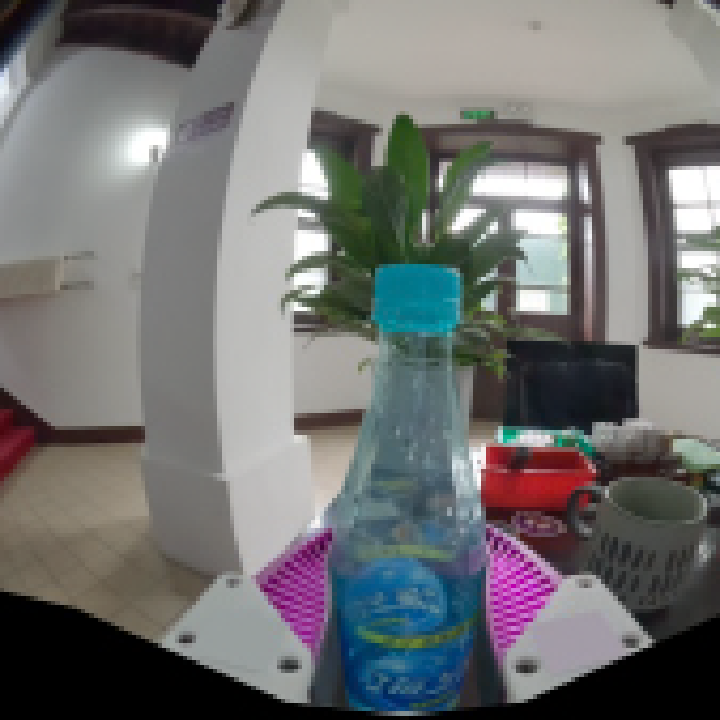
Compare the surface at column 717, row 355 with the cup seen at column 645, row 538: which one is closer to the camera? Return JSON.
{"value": "cup seen at column 645, row 538"}
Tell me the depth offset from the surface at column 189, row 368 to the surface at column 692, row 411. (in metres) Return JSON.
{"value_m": 1.09}
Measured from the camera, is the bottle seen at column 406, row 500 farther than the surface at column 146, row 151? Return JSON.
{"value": false}
